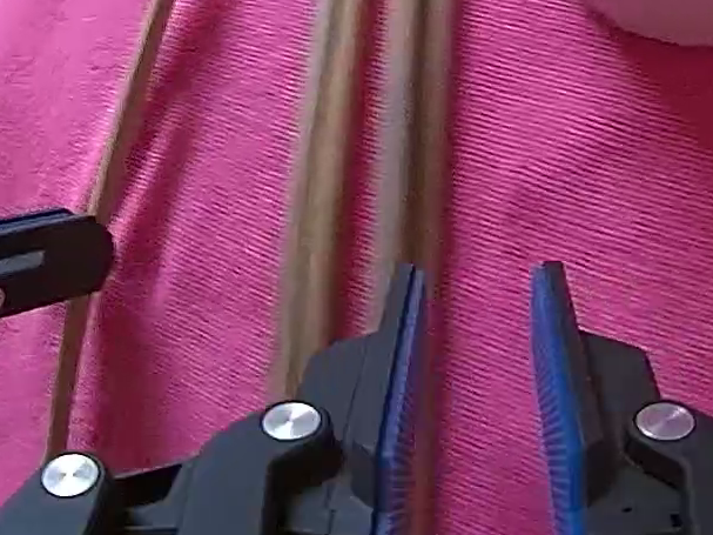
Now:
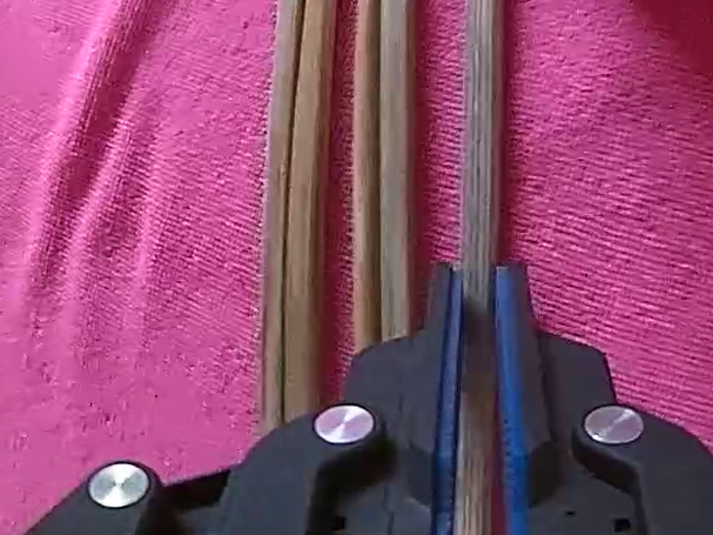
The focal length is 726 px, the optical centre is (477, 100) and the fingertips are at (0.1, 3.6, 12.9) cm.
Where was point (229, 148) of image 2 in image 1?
[252, 182]
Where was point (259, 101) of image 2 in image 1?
[283, 141]
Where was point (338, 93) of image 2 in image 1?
[359, 134]
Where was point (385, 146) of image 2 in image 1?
[399, 182]
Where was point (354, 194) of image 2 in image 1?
[370, 225]
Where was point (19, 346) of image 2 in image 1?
[33, 363]
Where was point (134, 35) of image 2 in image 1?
[168, 76]
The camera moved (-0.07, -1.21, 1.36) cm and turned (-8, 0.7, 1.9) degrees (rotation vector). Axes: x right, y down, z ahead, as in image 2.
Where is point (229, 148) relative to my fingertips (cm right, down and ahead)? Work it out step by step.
In image 1: (252, 182)
Lens distortion: small
With the camera's turn undone = (252, 182) rotated by (8, -0.7, -1.9) degrees = (245, 88)
Parallax in y = 88 - 148 = -60 px
Pixels from centre = 88 - 100 = -12 px
Depth = (focal length · move down - pixels from centre · move ahead) / parallax = (726 · (-1.21) - (-12) · 1.36) / (-60) = (-878.46 - (-16.32)) / (-60) = -862.14 / (-60) = 14.4 cm
Right of the camera ≈ -5.1 cm
Down from the camera ≈ 1.0 cm
Offset = (right, down, depth) - fingertips = (-5.1, 1.0, 14.4) - (0.1, 3.6, 12.9) = (-5.2, -2.6, 1.5) cm
Between the fingers? no
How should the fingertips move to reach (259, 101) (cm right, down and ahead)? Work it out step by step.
In image 1: (283, 141)
Lens distortion: small
With the camera's turn undone = (283, 141) rotated by (8, -0.7, -1.9) degrees = (273, 46)
Parallax in y = 46 - 101 = -55 px
Pixels from centre = 46 - 100 = -54 px
Depth = (focal length · move down - pixels from centre · move ahead) / parallax = (726 · (-1.21) - (-54) · 1.36) / (-55) = (-878.46 - (-73.44)) / (-55) = -805.02 / (-55) = 14.6 cm
Right of the camera = (x - centre x) · depth / focal length = (259 - 477) · 14.6 / 726 = -4.4 cm
Down from the camera = (y - centre y) · depth / focal length = (101 - 100) · 14.6 / 726 = 0.0 cm
Offset = (right, down, depth) - fingertips = (-4.4, 0.0, 14.6) - (0.1, 3.6, 12.9) = (-4.5, -3.6, 1.7) cm
Between the fingers? no
